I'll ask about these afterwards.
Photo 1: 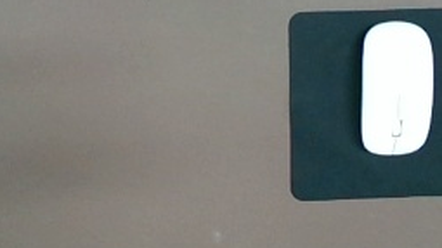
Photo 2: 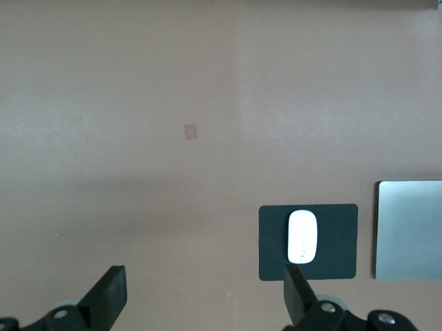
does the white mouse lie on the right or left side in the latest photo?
Right
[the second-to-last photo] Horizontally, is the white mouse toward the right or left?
Right
